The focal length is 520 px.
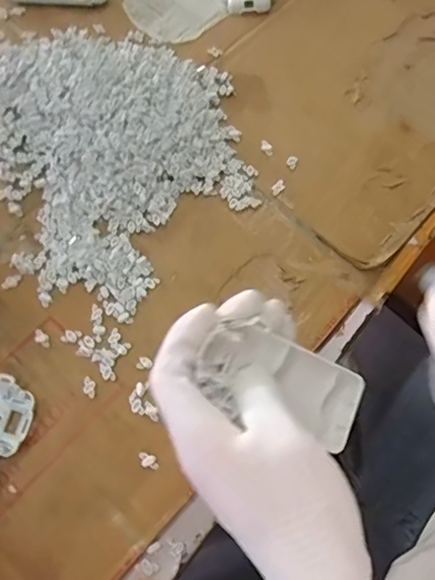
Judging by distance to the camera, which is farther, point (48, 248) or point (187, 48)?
point (187, 48)

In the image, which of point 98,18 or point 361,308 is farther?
point 98,18

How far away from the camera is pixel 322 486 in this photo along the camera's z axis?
8.93 inches

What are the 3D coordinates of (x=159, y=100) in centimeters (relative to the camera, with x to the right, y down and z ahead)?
(-4.7, -15.3, 41.3)

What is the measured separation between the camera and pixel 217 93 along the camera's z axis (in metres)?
0.441

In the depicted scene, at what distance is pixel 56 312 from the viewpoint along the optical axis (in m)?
0.377

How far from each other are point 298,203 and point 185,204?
0.090 meters

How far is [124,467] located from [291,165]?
262 millimetres

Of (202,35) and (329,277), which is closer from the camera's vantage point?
(329,277)

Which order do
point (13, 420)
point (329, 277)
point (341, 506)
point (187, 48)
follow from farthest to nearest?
point (187, 48)
point (329, 277)
point (13, 420)
point (341, 506)

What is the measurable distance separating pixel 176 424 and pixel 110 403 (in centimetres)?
12.5

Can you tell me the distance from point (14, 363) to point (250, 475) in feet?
0.689

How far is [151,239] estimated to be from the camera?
39.8 cm

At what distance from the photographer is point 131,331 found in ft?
1.226

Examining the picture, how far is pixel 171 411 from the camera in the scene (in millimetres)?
248

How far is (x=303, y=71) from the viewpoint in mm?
458

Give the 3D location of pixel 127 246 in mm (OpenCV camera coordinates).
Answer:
(-68, -33, 394)

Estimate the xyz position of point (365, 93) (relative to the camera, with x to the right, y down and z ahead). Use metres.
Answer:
(0.129, -0.171, 0.443)

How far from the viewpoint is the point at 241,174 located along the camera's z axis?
1.364 ft

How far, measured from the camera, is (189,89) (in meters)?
0.433

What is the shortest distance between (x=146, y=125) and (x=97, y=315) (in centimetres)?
15.2

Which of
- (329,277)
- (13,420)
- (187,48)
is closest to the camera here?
(13,420)

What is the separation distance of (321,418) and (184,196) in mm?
207
